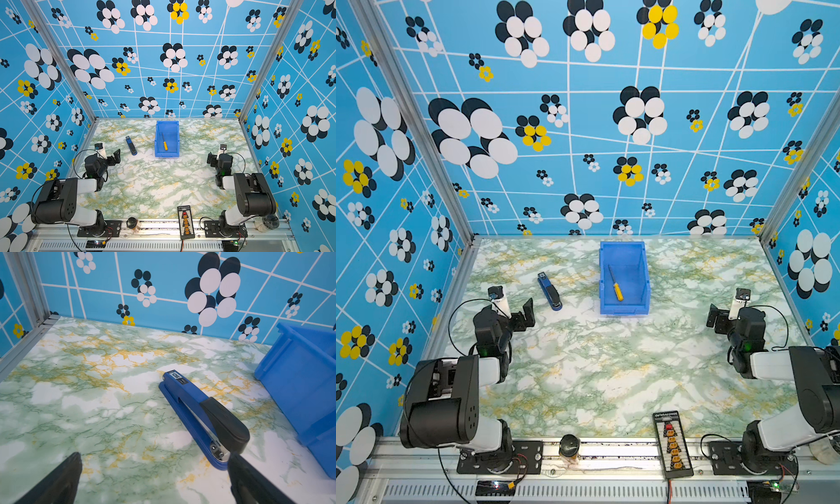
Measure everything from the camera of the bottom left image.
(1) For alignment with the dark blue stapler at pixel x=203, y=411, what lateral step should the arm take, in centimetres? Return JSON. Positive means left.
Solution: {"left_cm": -6.9}
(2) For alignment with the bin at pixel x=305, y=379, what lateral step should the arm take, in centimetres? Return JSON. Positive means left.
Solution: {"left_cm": -25.2}
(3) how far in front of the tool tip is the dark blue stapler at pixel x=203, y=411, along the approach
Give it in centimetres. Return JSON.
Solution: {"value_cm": 9.2}
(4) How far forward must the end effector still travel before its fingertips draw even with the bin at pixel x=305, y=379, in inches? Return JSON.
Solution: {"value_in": 5.9}
